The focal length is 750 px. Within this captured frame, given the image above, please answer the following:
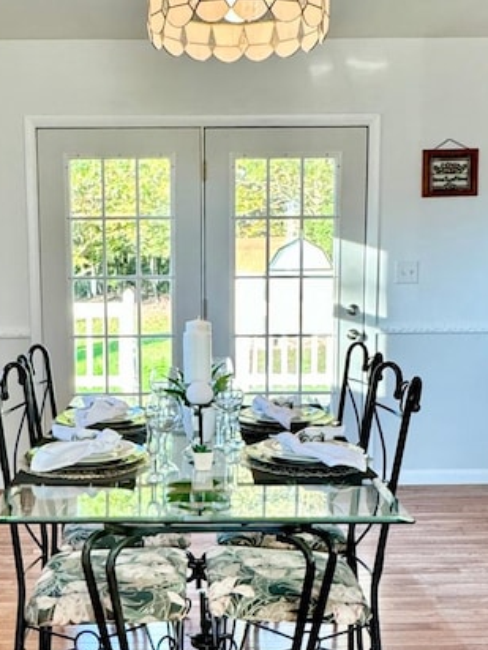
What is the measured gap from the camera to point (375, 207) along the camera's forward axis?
4137mm

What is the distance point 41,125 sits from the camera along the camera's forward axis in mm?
3947

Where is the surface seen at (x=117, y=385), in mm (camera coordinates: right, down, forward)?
(-702, 338, 4080)

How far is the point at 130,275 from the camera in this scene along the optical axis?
4.04 metres

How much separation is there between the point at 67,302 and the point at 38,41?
1.36 metres

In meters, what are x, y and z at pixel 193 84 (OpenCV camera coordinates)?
(-0.27, -1.26, 3.98)

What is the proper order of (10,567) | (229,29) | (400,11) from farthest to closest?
(400,11)
(10,567)
(229,29)

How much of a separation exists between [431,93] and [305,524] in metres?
3.11

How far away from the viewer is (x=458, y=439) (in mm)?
4318

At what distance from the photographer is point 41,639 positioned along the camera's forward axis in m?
2.15

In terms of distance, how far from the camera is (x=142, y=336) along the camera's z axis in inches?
160

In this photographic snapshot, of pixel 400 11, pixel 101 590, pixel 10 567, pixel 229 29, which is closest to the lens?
pixel 101 590

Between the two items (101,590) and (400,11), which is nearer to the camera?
(101,590)

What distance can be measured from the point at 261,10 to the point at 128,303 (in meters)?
2.19

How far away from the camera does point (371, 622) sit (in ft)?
6.21

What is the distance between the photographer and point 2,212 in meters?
3.97

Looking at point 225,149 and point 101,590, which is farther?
point 225,149

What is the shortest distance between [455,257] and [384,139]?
75 centimetres

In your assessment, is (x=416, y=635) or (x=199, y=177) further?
(x=199, y=177)

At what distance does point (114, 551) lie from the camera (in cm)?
158

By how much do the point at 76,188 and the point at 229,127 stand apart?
0.88m

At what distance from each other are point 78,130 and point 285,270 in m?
1.34

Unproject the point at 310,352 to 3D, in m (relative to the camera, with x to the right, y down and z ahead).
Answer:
(0.36, 0.16, 4.18)
